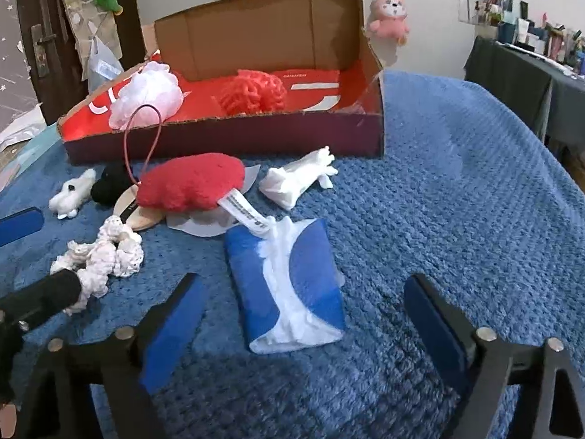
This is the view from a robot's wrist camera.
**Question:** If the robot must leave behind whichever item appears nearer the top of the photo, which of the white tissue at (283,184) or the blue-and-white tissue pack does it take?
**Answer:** the blue-and-white tissue pack

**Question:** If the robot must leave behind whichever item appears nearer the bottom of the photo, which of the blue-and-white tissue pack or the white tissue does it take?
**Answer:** the white tissue

